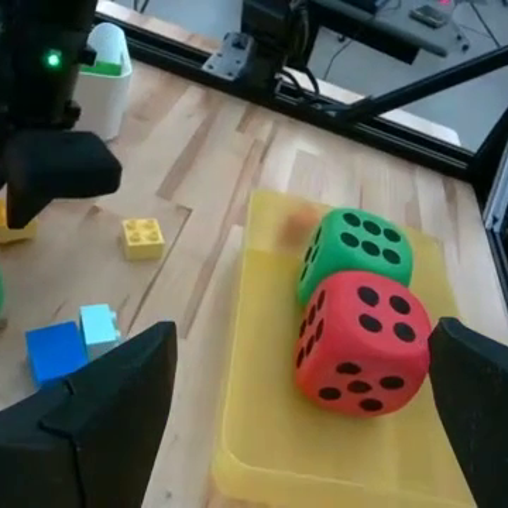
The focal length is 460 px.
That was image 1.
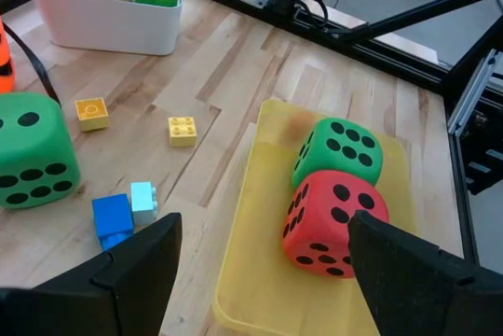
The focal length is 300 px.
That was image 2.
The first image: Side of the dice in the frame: right.
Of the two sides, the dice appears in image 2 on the left.
